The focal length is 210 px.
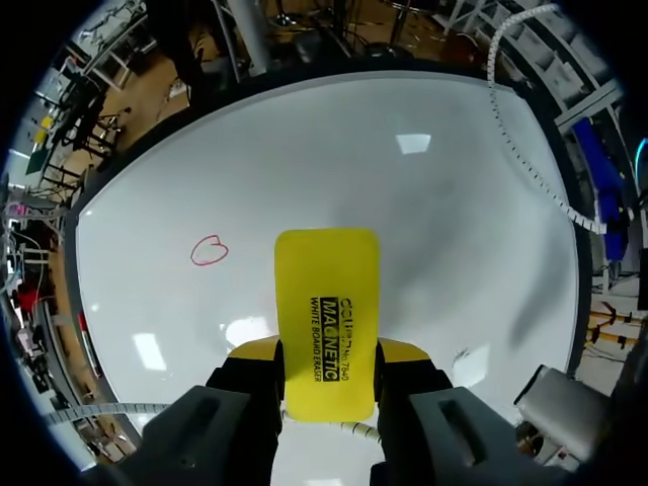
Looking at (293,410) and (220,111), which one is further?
(220,111)

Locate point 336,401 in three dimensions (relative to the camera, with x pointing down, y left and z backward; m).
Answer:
(0.075, -0.004, -0.085)

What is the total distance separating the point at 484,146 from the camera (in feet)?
0.591

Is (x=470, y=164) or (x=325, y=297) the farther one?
(x=470, y=164)

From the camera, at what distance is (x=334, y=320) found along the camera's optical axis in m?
0.088

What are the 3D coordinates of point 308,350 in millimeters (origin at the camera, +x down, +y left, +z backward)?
(46, 9, -87)

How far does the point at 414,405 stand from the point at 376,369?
0.129 ft

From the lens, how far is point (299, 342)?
0.088m

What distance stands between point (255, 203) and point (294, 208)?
3.6cm

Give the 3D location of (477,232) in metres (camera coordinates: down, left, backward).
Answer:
(-0.015, -0.147, -0.175)

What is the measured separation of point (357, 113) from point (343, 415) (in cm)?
24.2

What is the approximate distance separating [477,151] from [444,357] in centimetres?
22.4

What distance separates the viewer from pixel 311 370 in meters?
0.086

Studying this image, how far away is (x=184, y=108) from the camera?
188 millimetres

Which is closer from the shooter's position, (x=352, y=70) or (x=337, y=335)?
(x=337, y=335)

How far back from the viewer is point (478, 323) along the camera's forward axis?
0.170 m

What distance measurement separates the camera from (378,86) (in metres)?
0.184

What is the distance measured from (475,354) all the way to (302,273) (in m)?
0.213

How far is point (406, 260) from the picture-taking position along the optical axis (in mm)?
175

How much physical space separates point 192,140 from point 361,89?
19.8 centimetres

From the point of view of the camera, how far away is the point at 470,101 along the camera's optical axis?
18.3 cm
